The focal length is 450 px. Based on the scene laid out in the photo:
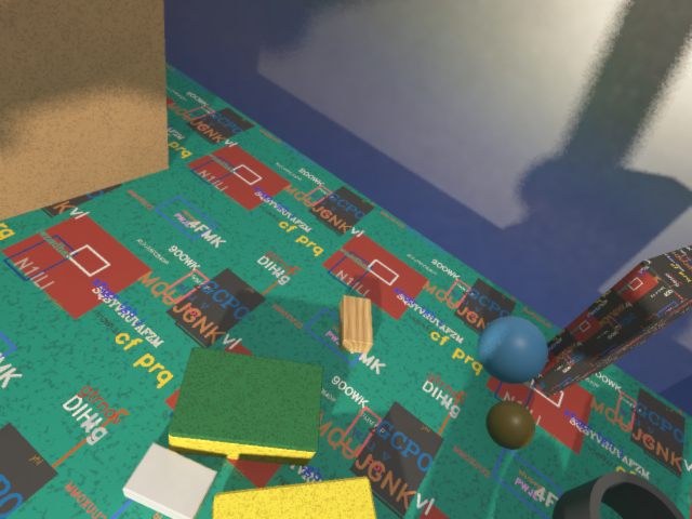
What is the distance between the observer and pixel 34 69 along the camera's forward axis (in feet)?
1.16

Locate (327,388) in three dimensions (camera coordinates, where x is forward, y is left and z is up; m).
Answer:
(0.393, 0.017, -0.114)

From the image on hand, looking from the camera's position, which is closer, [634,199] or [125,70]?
[125,70]

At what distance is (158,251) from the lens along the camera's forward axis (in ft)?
1.45

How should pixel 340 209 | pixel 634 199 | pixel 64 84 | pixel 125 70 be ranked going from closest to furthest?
pixel 64 84 → pixel 125 70 → pixel 340 209 → pixel 634 199

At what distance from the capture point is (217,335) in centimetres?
39.8

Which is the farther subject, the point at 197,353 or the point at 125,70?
the point at 125,70

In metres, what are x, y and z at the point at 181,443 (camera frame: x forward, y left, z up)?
(0.312, 0.115, -0.129)

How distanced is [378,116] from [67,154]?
51.1 centimetres

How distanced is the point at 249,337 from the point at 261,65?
2.163 ft

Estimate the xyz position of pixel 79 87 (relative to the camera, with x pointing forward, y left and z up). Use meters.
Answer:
(0.386, 0.231, 0.149)

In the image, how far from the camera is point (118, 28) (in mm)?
377

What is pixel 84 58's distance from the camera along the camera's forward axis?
37.4 cm

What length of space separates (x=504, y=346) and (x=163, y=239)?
348 millimetres

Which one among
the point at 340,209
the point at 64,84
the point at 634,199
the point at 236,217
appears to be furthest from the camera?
the point at 634,199

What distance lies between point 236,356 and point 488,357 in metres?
0.23

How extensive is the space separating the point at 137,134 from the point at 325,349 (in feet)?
0.96

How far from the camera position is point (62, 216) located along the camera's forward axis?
0.44 meters

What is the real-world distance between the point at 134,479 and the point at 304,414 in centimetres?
11.8

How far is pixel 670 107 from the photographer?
0.55m

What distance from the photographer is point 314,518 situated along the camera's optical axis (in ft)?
0.96

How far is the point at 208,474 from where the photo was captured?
12.07 inches
